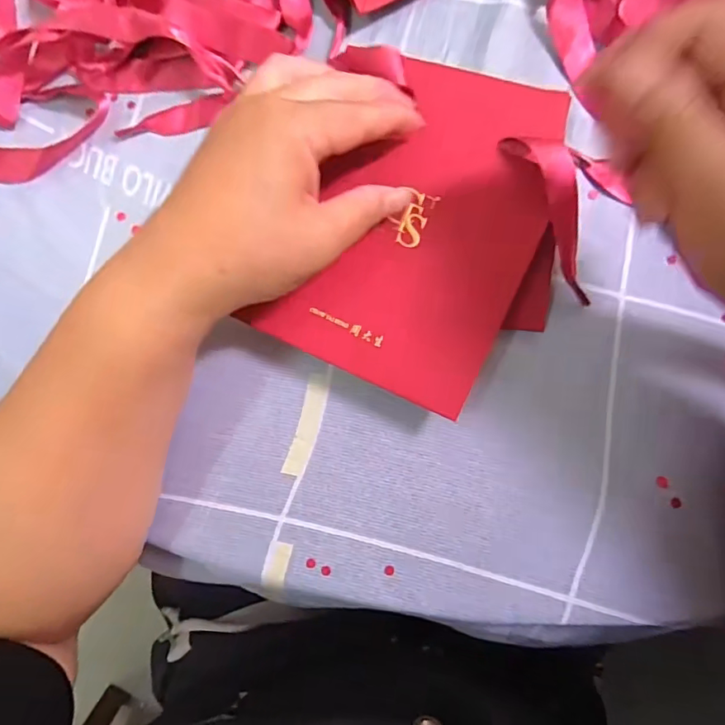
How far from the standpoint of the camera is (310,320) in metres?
0.259

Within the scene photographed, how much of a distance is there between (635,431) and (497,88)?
0.197 m

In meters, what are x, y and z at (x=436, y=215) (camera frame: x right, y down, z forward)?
(0.039, -0.078, 0.261)

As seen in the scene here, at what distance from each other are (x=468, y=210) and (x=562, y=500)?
0.161 metres

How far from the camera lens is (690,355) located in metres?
0.261

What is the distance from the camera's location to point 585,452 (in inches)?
10.50

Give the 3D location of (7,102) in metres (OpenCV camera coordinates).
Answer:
(-0.217, -0.159, 0.304)

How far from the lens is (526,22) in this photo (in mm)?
308

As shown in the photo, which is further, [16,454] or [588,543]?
[588,543]

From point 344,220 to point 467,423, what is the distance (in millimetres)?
129

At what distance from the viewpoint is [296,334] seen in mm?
258

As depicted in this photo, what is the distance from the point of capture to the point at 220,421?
275 millimetres

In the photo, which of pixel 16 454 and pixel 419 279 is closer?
pixel 16 454

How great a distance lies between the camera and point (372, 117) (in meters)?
0.219

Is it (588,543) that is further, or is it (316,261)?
(588,543)

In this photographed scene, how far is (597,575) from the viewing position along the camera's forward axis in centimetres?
25.7

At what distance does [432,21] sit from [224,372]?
0.254 m

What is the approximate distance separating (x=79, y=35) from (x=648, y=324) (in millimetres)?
375

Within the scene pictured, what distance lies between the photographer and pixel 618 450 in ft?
0.875

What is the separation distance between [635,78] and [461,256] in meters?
0.105

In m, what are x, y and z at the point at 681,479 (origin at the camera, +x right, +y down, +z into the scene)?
(0.168, 0.062, 0.262)
